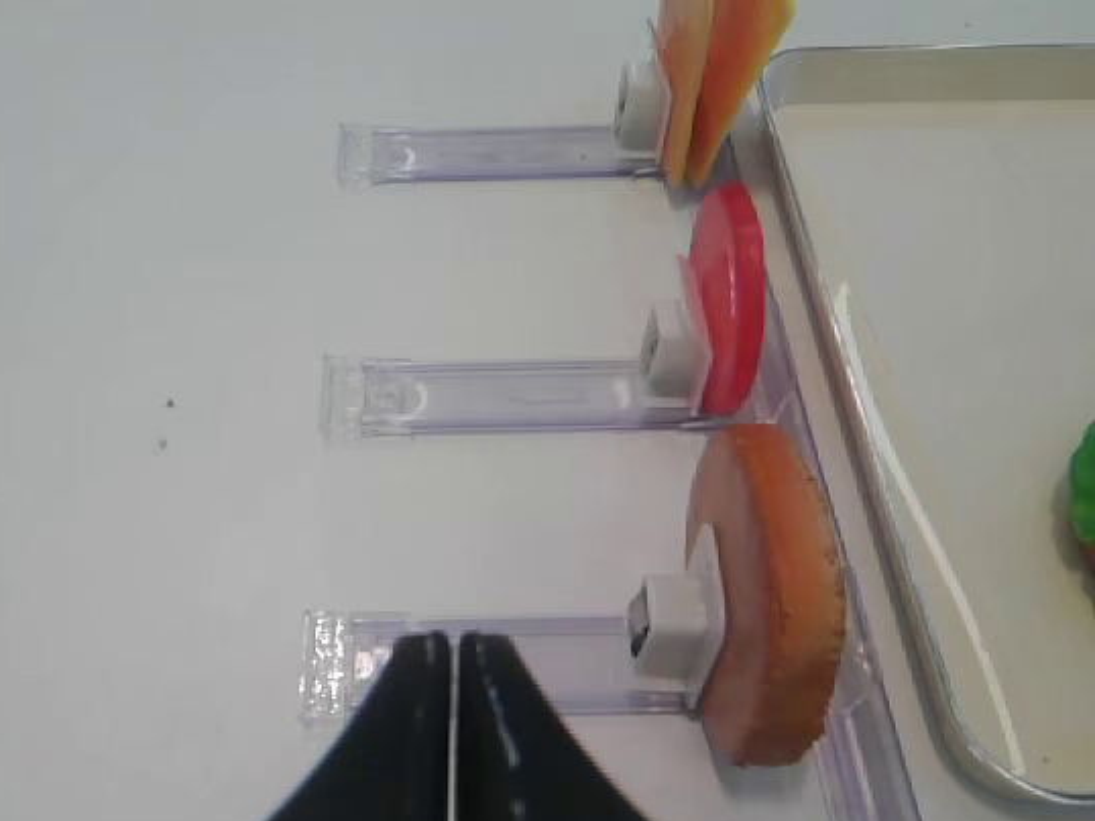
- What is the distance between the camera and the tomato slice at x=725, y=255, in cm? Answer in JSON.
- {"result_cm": 33.1}
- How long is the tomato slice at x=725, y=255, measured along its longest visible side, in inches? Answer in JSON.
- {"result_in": 3.0}
